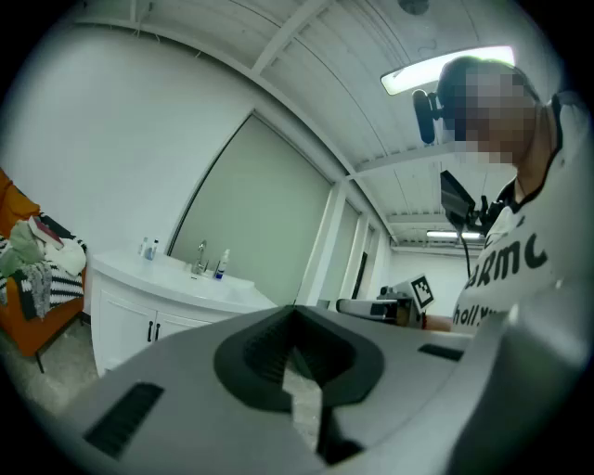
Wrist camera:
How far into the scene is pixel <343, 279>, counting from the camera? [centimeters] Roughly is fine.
about 241 cm
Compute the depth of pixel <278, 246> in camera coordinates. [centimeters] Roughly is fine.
about 157 cm
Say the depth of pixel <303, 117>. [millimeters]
about 1311 mm
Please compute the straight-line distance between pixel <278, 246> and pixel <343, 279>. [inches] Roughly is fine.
about 59 in
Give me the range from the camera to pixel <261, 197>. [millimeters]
about 1409 mm
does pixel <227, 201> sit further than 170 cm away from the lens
no
